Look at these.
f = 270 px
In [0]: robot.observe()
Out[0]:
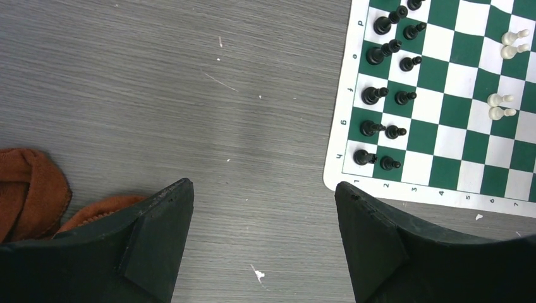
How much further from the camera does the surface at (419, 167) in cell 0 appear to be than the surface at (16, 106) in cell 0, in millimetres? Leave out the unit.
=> 71
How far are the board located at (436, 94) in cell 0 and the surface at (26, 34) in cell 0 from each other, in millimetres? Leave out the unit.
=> 423
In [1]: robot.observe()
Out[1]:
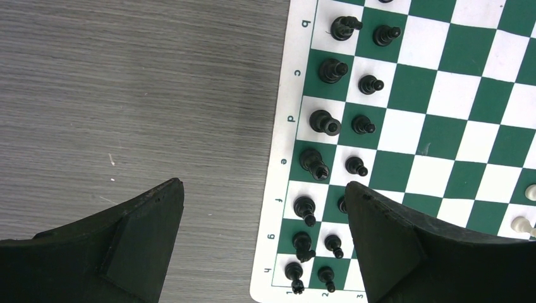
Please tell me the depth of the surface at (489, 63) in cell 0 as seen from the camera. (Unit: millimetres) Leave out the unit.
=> 326
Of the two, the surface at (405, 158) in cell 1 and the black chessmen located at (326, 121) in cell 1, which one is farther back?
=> surface at (405, 158) in cell 1
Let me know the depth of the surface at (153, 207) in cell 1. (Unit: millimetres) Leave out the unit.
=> 111
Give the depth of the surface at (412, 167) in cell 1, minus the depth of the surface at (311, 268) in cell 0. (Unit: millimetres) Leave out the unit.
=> -55
